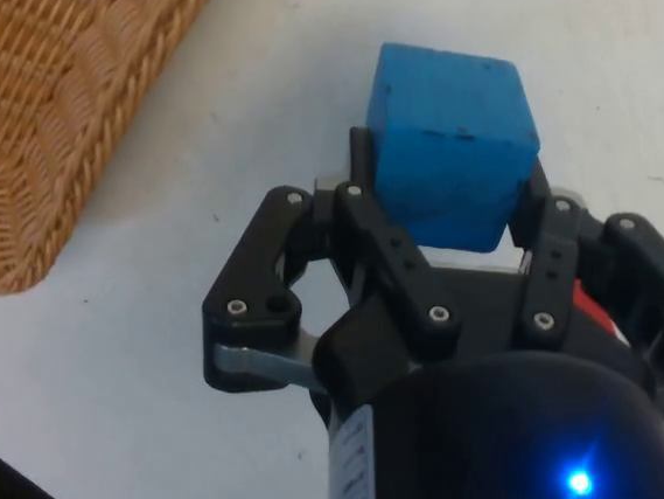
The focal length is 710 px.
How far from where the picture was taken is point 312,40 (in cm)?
35.0

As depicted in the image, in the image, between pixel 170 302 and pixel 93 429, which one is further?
pixel 93 429

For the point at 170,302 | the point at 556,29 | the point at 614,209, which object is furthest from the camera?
the point at 170,302

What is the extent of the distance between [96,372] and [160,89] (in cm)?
23.9

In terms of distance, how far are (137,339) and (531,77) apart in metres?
0.308

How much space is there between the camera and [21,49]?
34.0 cm

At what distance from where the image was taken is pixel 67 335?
1.607 ft

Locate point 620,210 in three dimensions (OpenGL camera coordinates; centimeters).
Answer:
(17.0, 2.3, -41.9)

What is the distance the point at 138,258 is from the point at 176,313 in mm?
52

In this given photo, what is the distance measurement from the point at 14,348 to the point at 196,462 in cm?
17.7

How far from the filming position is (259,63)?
35.9 cm

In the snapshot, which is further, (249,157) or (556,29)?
(249,157)

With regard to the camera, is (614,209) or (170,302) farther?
(170,302)

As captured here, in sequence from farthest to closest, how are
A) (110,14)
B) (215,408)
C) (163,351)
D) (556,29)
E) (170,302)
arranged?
(215,408) → (163,351) → (170,302) → (556,29) → (110,14)

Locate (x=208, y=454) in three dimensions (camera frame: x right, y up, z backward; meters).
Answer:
(-0.101, -0.167, -0.582)

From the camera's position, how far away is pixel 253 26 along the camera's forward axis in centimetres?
34.6

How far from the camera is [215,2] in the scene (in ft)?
1.111

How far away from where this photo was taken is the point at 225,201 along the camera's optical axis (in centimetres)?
41.5

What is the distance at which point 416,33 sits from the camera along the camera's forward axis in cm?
34.8

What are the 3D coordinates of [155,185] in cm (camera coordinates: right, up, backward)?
(-10.0, 3.7, -40.8)

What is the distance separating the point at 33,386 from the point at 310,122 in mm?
303

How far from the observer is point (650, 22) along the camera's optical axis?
34.4 centimetres
